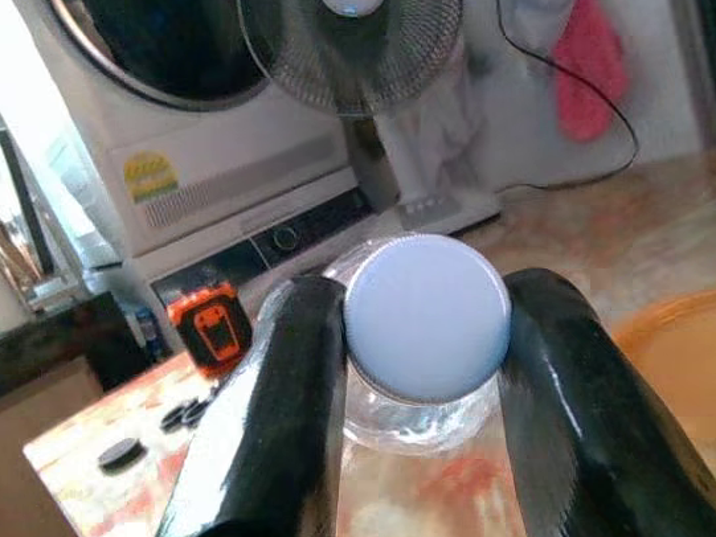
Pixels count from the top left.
In the real scene, pixel x=66, y=130 and pixel x=634, y=318 are separated by 99.2 centimeters, point to point.
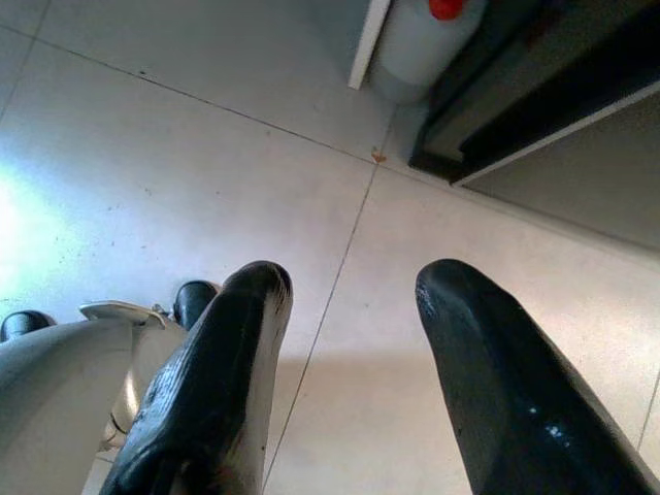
In the real scene, pixel x=57, y=172 and pixel x=297, y=380 are separated by 49.3 centimeters, point to point.
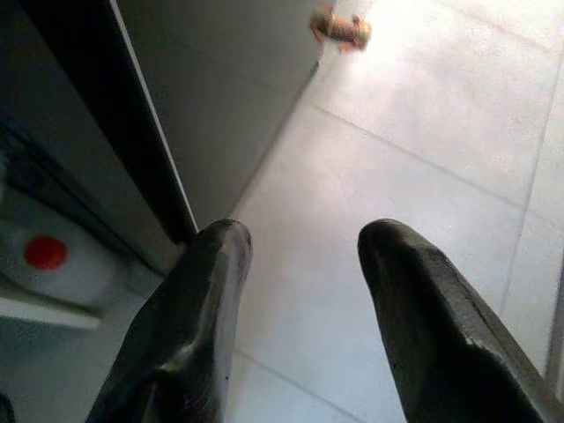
In the real scene, pixel x=111, y=156 and pixel x=453, y=167 are separated by 80.9 centimeters, point to point.
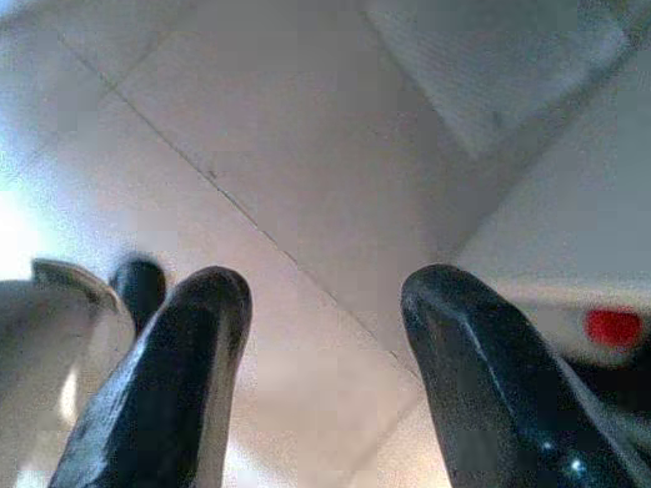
In the real scene, pixel x=124, y=194 and pixel x=8, y=96 are separated by 18.3 centimeters, point to point.
